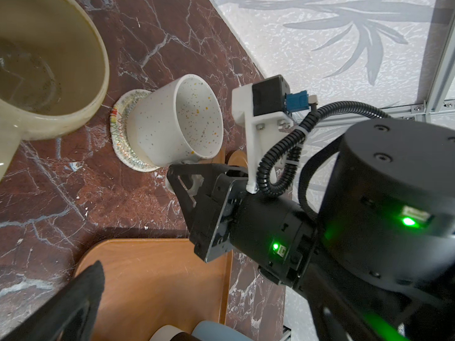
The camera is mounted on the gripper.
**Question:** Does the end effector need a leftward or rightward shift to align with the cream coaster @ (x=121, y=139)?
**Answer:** The answer is left.

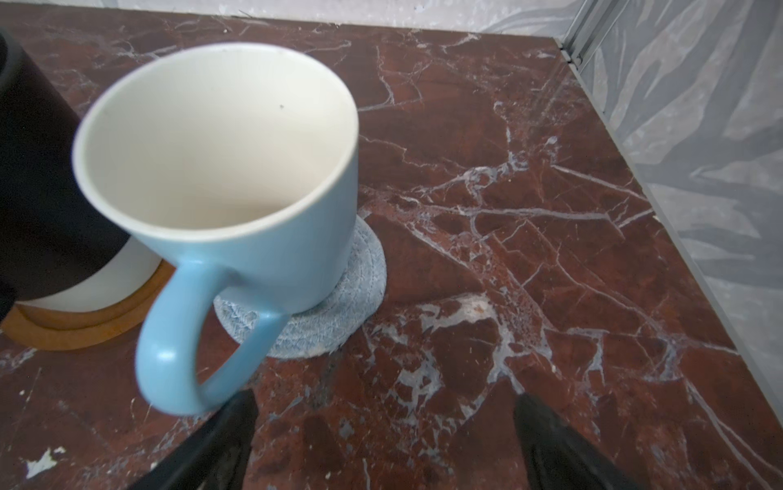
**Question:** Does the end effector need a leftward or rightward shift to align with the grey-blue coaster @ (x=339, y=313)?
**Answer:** The answer is left.

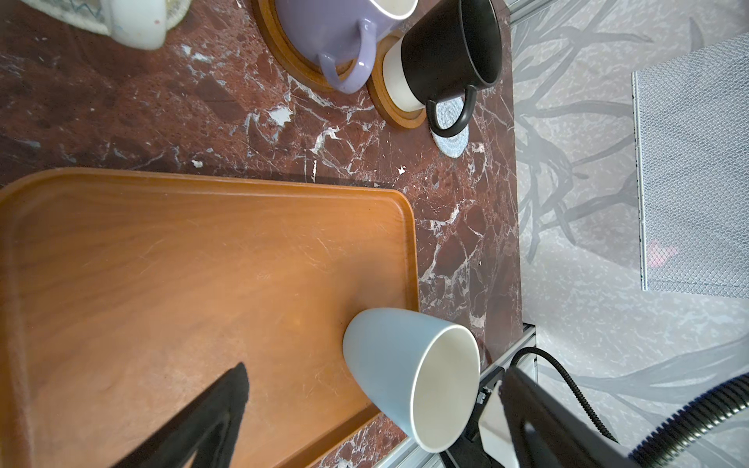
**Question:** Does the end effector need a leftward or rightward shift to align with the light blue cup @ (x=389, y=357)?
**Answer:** The answer is right.

